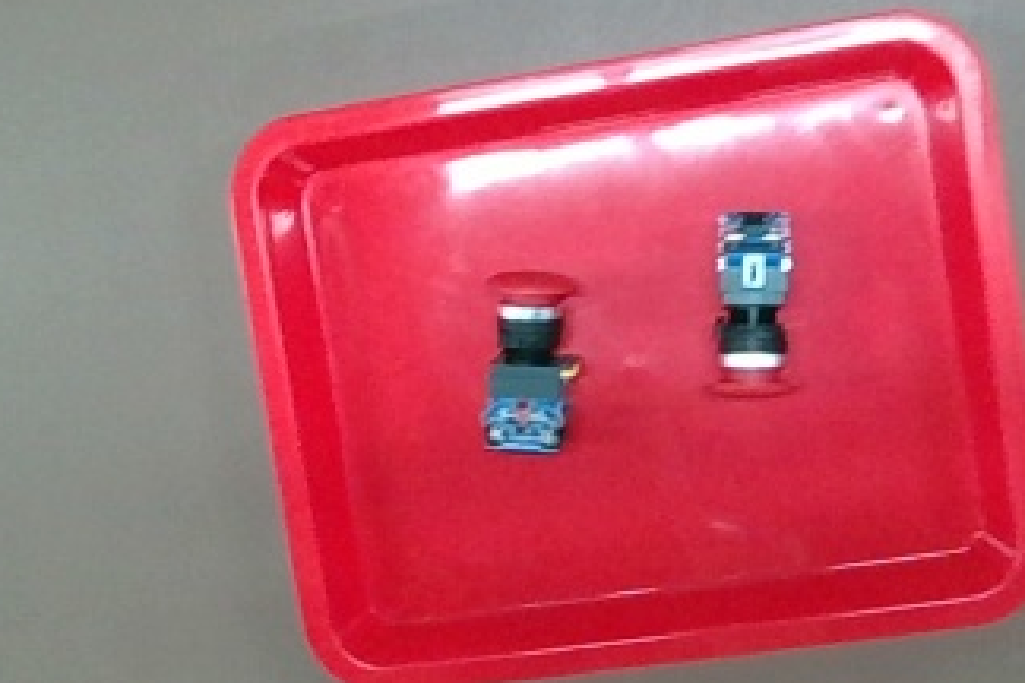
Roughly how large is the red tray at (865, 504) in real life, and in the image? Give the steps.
Real size ≈ 33.1 cm
Edge pixels: (270, 415), (1021, 306)
Size in pixels = sqrt((1021 - 270)^2 + (415 - 306)^2) = 759 px
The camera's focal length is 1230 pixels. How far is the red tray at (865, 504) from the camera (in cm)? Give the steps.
Depth = focal length * real size / size in pixels = 1230 * 33.1 / 759 = 53.6 cm
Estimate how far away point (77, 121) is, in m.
0.582
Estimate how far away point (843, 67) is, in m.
0.530
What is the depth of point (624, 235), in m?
0.557
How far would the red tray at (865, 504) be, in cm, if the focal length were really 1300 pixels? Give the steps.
Depth = focal length * real size / size in pixels = 1300 * 33.1 / 759 = 56.7 cm
